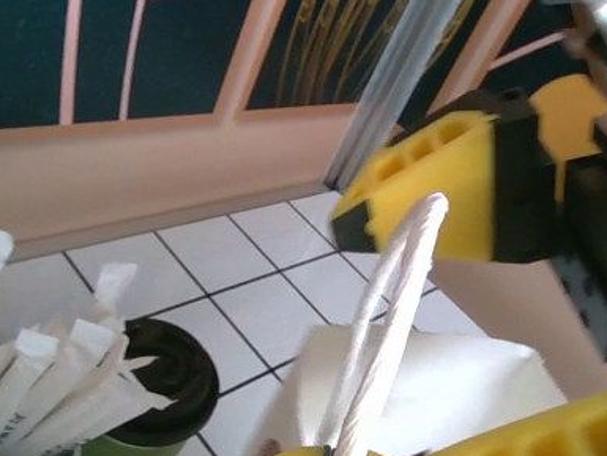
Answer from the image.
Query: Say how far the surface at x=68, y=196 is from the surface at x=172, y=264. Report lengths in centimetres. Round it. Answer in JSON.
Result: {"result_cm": 12}
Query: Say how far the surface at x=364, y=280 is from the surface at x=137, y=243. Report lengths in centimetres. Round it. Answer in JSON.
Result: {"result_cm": 26}
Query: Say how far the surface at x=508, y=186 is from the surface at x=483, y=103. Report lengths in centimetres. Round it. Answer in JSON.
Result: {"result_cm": 3}
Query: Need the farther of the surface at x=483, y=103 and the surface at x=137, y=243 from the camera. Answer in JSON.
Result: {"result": "surface at x=137, y=243"}
